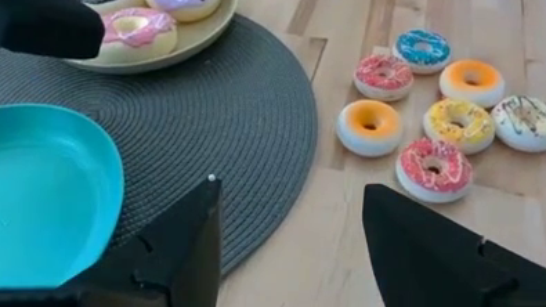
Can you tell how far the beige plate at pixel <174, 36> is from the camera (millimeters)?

Maybe 395 millimetres.

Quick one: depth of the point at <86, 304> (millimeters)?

It's about 35 millimetres away.

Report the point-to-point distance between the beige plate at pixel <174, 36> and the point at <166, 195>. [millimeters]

Just about 158 millimetres.

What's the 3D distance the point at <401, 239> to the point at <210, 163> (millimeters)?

roughly 252 millimetres

